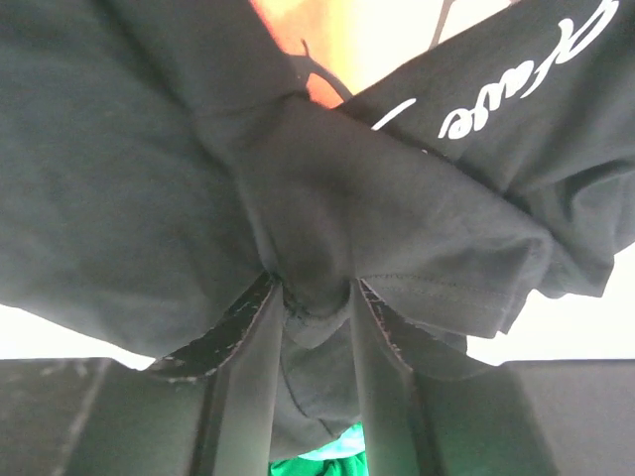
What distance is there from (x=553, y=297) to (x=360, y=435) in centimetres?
16.5

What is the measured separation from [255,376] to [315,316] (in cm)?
6.4

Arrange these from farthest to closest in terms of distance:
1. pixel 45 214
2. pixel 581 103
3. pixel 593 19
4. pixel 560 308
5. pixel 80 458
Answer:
pixel 560 308, pixel 581 103, pixel 593 19, pixel 45 214, pixel 80 458

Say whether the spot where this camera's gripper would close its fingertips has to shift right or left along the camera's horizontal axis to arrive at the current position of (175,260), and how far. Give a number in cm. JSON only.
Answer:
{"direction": "left", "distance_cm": 4.8}

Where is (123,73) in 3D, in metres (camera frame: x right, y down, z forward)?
(-0.047, -0.041, 0.093)

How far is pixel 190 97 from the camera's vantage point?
0.333ft

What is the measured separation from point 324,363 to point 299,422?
3.7 cm

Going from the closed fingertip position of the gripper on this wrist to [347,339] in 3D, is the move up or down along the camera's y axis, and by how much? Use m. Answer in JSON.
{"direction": "down", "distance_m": 0.030}

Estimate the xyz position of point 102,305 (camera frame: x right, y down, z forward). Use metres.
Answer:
(-0.072, 0.021, 0.128)

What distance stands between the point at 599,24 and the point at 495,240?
8.9 centimetres

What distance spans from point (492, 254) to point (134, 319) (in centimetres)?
16.0

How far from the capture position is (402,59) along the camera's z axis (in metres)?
0.124

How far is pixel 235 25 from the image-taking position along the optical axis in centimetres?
9.5

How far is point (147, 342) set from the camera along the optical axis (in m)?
0.145

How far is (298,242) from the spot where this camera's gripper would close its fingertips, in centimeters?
2.4

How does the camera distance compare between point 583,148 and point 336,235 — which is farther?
point 583,148

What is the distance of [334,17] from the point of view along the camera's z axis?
0.107m

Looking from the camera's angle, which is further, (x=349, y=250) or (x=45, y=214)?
(x=349, y=250)

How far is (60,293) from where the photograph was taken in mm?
119

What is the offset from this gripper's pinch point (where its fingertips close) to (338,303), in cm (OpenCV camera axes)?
(0.9, 0.7, 0.5)

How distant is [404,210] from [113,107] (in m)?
0.099

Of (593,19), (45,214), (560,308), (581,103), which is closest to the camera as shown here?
(45,214)

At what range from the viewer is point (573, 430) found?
0.099 feet

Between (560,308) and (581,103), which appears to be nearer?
(581,103)

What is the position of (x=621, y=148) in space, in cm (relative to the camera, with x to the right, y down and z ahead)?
(13.1, -4.1, 16.6)

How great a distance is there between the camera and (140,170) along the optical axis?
11.2 centimetres

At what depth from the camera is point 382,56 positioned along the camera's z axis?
121mm
